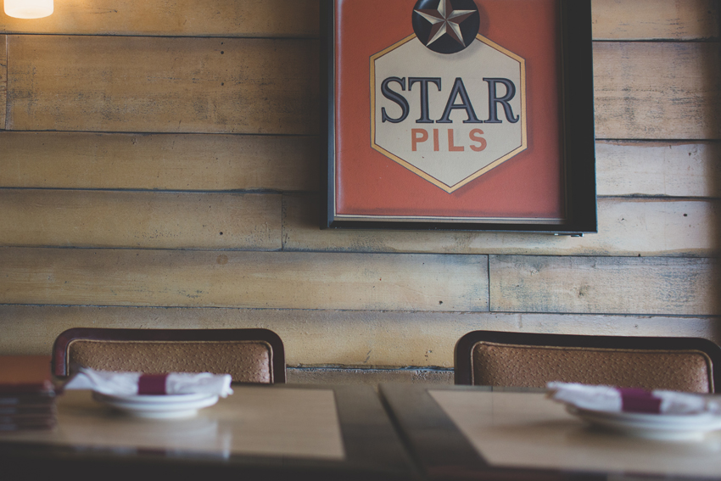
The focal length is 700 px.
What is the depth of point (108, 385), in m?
0.860
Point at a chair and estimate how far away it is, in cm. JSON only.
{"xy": [173, 351], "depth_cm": 123.9}
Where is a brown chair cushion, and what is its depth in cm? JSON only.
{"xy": [590, 366], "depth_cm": 121.3}
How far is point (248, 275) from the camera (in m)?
1.557
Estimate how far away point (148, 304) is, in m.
1.551
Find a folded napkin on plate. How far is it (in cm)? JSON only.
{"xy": [151, 383], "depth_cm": 86.3}
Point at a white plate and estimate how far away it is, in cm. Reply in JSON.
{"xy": [159, 404], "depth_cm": 83.4}
